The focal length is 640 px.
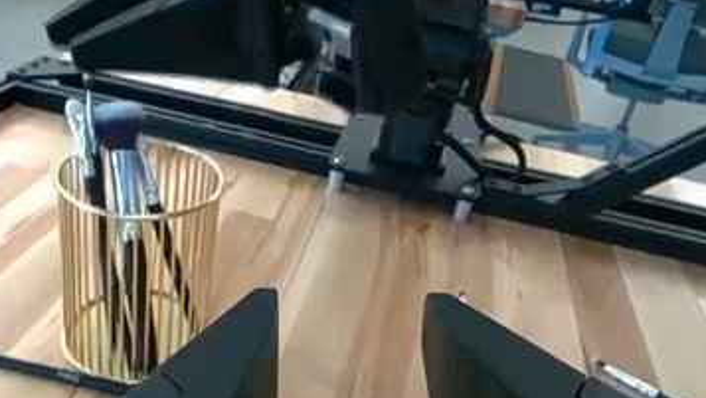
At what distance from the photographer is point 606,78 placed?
2.658 metres

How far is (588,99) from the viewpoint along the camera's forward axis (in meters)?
3.374

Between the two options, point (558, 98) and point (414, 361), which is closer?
point (414, 361)

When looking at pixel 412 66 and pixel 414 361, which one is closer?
pixel 412 66

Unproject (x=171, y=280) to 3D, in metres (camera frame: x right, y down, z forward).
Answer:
(-0.090, 0.040, 0.308)

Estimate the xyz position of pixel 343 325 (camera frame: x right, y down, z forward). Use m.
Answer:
(-0.007, 0.078, 0.392)

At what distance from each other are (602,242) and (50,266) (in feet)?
1.395

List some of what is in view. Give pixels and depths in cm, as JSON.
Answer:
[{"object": "cup", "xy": [137, 256], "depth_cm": 29.0}]

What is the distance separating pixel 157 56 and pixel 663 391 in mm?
346

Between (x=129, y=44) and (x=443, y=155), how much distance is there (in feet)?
1.191

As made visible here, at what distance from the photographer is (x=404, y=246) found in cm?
48.5

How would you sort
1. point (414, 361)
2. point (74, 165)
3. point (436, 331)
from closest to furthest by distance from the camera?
point (436, 331)
point (74, 165)
point (414, 361)

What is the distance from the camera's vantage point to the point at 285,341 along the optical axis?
0.370 meters

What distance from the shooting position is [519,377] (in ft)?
0.250

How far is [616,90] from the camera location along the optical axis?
2649 mm

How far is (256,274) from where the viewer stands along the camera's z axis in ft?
1.380

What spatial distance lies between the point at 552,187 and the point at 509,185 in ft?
0.115

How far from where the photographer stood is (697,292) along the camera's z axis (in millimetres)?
502
